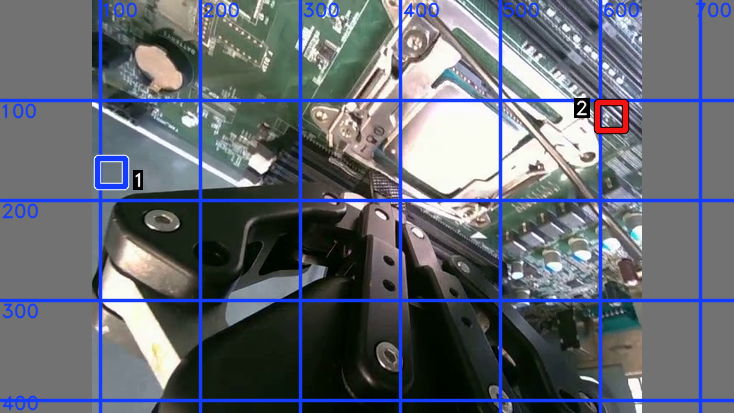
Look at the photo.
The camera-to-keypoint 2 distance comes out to 0.12 meters.
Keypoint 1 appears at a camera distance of 0.15 meters.
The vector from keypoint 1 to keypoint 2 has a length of 0.21 meters.
